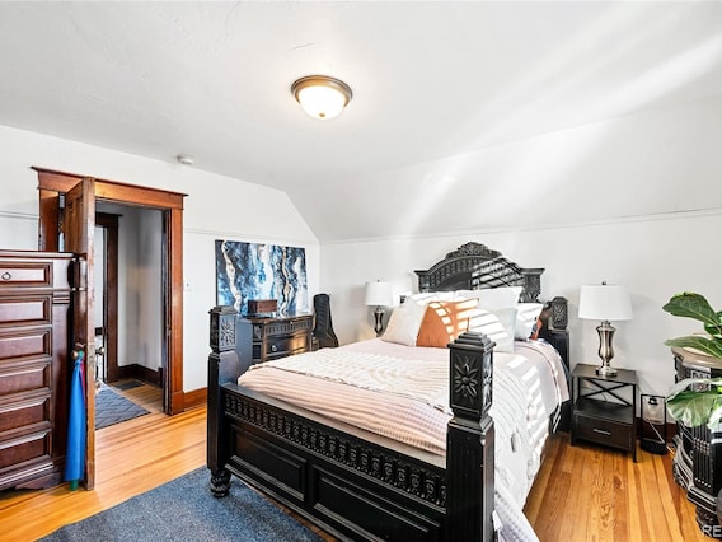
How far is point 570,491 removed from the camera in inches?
82.7

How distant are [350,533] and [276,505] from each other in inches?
27.6

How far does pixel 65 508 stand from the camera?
211cm

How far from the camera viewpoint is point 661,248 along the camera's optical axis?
8.91 feet

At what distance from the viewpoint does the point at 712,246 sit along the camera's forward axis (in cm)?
253

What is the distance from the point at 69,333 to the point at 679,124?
4227mm

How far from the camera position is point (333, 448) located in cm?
162

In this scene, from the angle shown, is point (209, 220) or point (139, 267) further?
point (139, 267)

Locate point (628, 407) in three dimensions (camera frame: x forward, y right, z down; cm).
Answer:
(268, 212, 108)

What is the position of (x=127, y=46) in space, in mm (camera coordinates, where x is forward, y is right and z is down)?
(1760, -1123, -1084)

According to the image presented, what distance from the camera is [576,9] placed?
1393 millimetres

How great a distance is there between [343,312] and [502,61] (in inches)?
145

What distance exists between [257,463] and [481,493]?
53.0 inches

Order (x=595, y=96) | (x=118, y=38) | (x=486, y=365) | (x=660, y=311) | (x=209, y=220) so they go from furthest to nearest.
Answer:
(x=209, y=220) > (x=660, y=311) > (x=595, y=96) > (x=118, y=38) > (x=486, y=365)

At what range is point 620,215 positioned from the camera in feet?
9.44

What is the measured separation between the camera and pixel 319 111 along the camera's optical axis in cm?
210

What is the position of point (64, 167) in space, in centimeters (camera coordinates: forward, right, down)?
(300, -241, -85)

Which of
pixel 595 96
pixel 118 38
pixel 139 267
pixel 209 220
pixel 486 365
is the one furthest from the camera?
pixel 139 267

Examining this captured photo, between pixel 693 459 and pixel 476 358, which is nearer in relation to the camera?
pixel 476 358

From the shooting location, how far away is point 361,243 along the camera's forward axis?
4712 millimetres

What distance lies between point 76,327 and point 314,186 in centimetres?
265

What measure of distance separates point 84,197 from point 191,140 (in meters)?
0.98

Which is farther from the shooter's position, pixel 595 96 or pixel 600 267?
pixel 600 267
